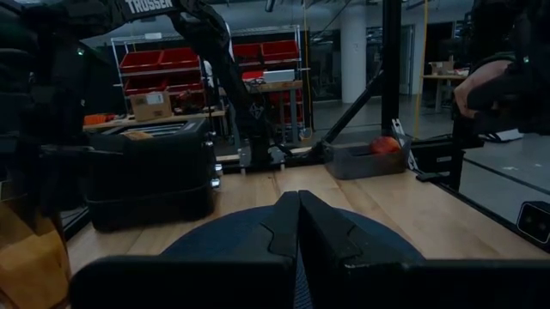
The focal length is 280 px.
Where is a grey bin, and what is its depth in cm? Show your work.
Location: (352, 163)
Opposite edges: (325, 162), (407, 156)
Size in pixels = √((407 − 325)² + (162 − 156)²) = 82 px
True size ≈ 20.3 cm
Depth = focal length × true size ÷ size in pixels = 280 × 20.3 ÷ 82 = 69.3 cm
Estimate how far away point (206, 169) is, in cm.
54.7
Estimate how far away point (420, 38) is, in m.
4.848
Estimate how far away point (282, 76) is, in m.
2.905
